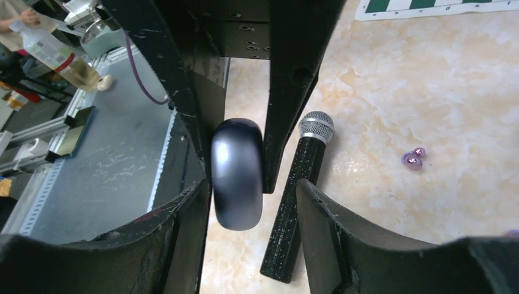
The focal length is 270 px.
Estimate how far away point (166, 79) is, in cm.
11.3
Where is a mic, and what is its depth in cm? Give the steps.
Pixel: (316, 125)
Edge pixels: (273, 278), (321, 111)
Apparent size = √((321 − 273)² + (278 − 111)²) = 174 px
Actual size ≈ 22.2 cm
Distance from the camera = focal length × actual size ÷ apparent size = 270 × 22.2 ÷ 174 = 34.4 cm
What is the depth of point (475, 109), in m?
0.331
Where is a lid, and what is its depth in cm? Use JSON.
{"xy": [16, 26], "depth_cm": 63.7}
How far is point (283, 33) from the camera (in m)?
0.086
